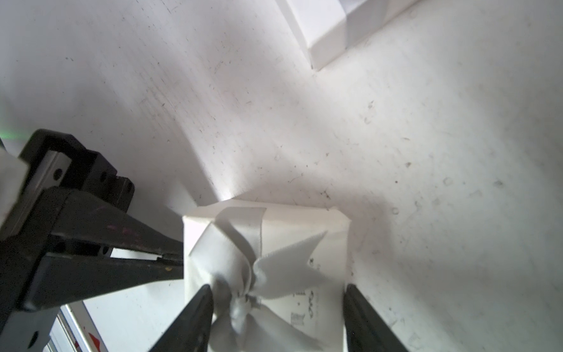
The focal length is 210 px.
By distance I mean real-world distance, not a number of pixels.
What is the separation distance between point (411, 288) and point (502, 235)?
5.0 centimetres

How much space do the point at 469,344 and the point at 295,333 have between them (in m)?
0.097

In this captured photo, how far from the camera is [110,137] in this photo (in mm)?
169

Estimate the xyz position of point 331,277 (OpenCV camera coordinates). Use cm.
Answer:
(2.1, 4.0, 9.2)

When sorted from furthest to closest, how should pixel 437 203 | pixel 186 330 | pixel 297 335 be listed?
pixel 437 203
pixel 297 335
pixel 186 330

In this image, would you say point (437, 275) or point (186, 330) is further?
point (437, 275)

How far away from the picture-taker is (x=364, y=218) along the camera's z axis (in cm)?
12.4

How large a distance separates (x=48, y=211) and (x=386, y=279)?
0.172 meters

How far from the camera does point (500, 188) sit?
0.107 metres

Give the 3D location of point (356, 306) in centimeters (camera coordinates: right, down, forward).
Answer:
(2.8, 4.6, 8.3)

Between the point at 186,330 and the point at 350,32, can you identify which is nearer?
the point at 186,330

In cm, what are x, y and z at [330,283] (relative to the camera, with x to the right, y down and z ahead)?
(2.1, 4.3, 9.3)

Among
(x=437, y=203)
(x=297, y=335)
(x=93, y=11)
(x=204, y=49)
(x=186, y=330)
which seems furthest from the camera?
(x=93, y=11)

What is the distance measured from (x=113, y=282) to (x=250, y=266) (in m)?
0.068

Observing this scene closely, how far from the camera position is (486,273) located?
0.111 m

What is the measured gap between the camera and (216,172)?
0.146 m

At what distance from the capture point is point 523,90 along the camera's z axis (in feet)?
0.338

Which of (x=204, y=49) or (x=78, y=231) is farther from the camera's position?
(x=204, y=49)

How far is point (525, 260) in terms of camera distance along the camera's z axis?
107 millimetres

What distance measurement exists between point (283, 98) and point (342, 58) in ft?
0.129

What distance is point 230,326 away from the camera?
9.1cm

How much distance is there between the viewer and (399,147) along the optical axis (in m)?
0.117

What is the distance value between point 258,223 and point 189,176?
84mm
